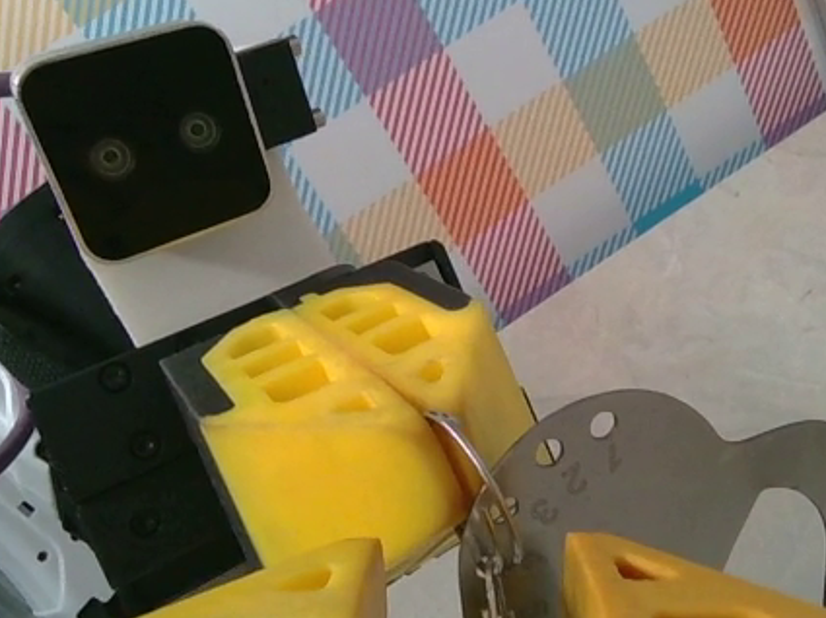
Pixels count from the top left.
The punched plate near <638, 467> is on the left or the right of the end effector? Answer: right
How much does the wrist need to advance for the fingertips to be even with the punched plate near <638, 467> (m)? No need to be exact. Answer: 0.01
